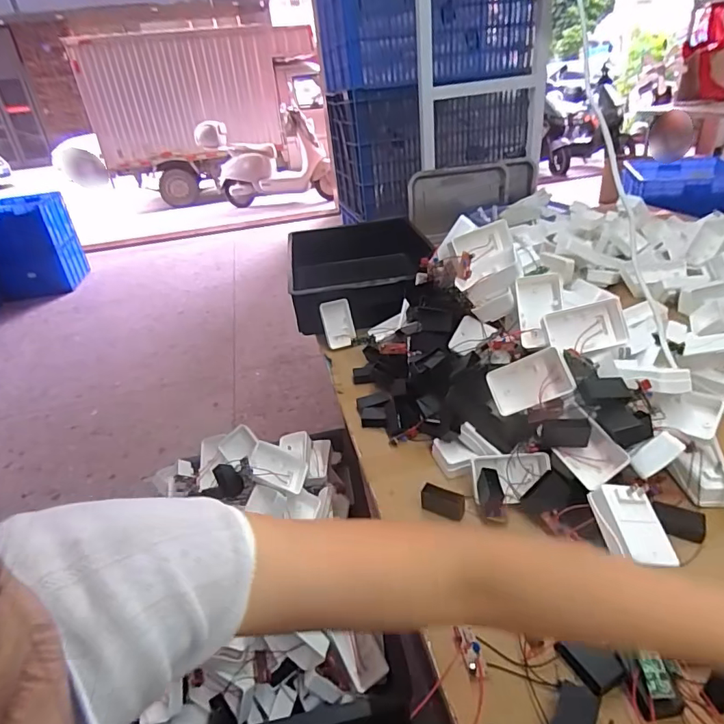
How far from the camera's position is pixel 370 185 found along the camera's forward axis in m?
1.608

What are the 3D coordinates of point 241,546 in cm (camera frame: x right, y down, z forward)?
(-6.4, 9.7, 25.3)

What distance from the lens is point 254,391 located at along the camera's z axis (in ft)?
7.475

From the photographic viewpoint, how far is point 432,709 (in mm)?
1078

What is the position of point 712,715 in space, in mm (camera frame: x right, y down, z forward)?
(269, 271, 368)

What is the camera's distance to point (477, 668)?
412 mm

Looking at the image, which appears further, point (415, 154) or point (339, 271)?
point (415, 154)

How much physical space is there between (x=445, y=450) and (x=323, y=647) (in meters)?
0.308

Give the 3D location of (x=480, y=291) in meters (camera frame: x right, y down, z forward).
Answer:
(0.154, -0.092, 0.627)

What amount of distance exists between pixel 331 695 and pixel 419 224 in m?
1.439

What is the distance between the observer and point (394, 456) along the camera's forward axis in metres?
0.666

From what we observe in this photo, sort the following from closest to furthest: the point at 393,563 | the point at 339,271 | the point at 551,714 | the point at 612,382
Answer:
the point at 393,563
the point at 551,714
the point at 612,382
the point at 339,271

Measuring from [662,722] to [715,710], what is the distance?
0.139 ft

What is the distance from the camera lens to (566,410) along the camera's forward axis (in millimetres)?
544

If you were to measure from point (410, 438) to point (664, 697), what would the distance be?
388 mm

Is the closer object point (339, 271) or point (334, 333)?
point (334, 333)

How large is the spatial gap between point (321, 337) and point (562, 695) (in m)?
0.719

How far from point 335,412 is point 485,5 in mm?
1497

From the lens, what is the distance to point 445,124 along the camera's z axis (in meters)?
1.589

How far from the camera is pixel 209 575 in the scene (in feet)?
0.787

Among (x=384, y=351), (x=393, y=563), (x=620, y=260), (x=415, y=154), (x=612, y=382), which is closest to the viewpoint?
(x=393, y=563)

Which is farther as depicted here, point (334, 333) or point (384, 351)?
point (334, 333)

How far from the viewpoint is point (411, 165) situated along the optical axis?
1622 millimetres
